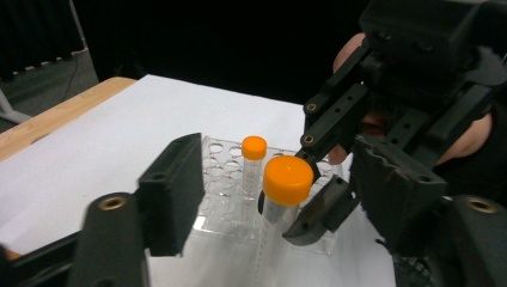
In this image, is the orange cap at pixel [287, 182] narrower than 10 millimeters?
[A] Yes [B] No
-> [B]
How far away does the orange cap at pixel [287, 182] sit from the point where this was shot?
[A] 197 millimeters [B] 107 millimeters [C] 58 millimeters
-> [B]
